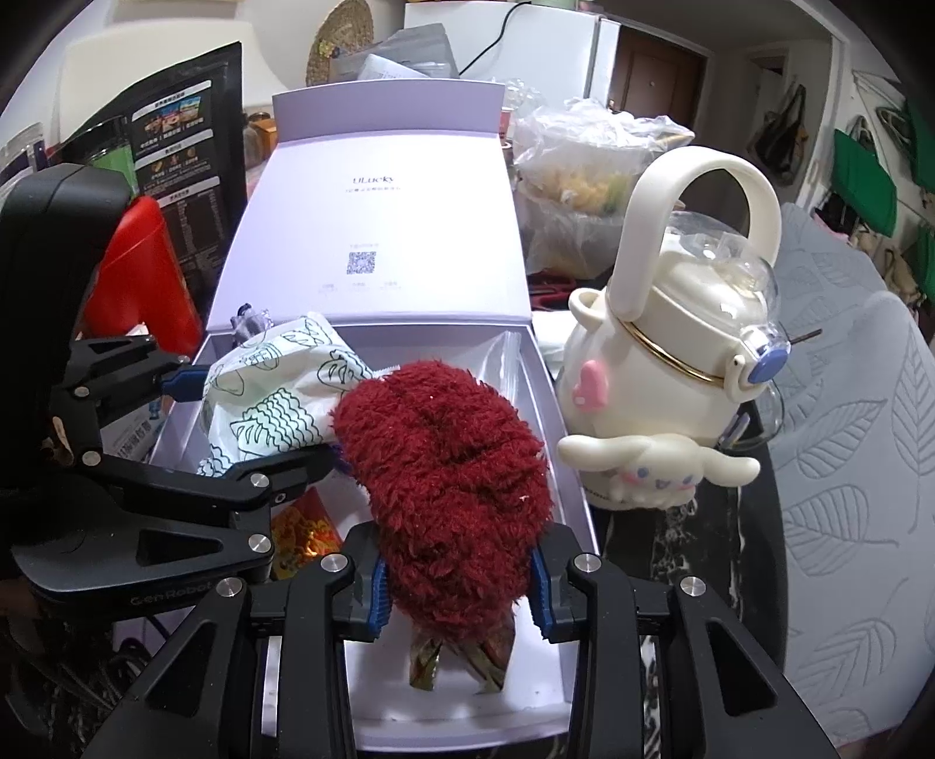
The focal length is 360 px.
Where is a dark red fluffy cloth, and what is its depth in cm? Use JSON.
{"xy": [450, 467], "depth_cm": 8.6}
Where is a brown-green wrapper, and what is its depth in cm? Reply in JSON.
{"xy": [494, 655], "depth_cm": 10.8}
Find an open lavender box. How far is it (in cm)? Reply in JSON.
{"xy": [544, 397], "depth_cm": 19.7}
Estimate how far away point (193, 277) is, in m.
0.266
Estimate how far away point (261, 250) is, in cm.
22.0
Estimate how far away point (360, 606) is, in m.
0.066
